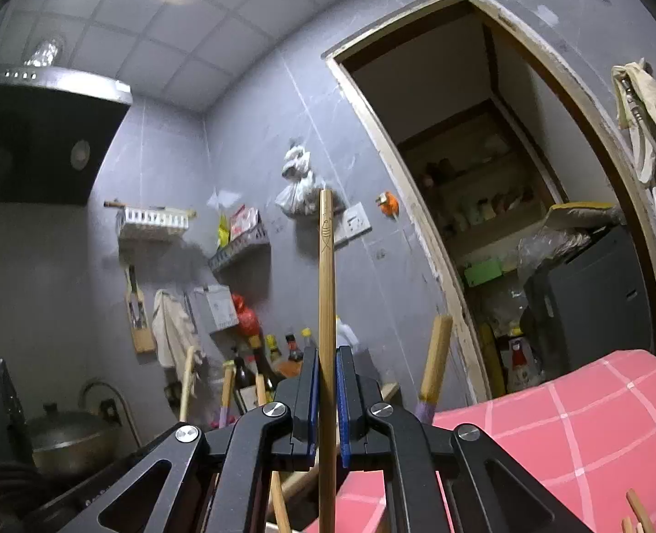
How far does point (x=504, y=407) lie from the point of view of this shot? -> 0.315 m.
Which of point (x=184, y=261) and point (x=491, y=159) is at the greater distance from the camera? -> Point (x=491, y=159).
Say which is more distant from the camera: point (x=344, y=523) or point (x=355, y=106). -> Point (x=355, y=106).
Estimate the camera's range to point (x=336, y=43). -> 0.910 m.
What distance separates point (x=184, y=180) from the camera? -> 1.098 m.
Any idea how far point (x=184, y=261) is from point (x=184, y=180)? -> 0.402 m.
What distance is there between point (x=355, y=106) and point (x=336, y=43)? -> 0.391 m.
